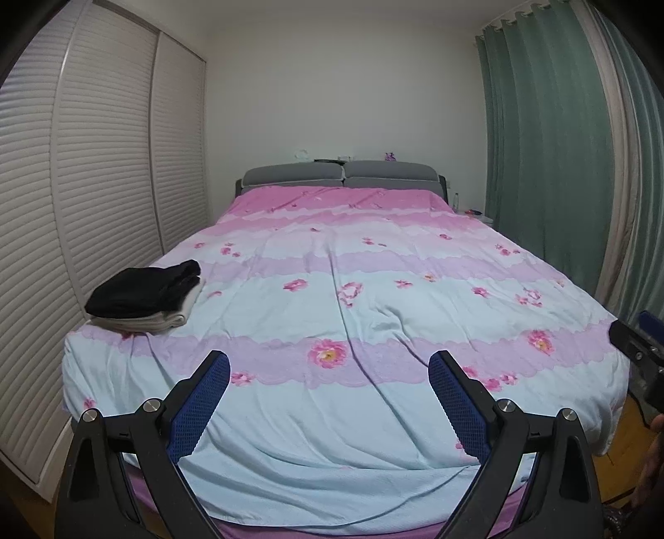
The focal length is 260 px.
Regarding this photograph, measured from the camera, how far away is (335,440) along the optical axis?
315 mm

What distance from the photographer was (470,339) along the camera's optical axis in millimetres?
480

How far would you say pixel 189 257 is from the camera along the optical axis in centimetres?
88.8

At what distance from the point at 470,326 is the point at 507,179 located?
2091 millimetres

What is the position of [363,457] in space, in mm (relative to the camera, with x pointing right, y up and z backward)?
(48, -242, -289)

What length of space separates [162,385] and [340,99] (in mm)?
2607

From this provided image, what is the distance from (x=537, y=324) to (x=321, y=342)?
549 millimetres

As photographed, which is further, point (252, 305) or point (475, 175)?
point (475, 175)

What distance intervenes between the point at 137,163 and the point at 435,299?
6.123 feet

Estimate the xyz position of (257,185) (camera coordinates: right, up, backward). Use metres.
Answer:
(-0.620, 0.836, -2.057)

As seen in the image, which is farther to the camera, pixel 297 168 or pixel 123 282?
pixel 297 168

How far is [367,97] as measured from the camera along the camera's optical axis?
78.85 inches

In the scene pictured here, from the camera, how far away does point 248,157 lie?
224.6 cm

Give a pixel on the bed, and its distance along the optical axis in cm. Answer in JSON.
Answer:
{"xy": [374, 415], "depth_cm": 35.2}

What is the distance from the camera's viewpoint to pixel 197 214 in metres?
2.169

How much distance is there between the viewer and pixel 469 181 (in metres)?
2.256

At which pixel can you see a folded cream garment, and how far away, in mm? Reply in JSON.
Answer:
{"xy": [164, 319], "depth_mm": 518}

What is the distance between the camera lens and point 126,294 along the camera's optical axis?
1.661ft

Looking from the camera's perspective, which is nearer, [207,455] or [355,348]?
[207,455]
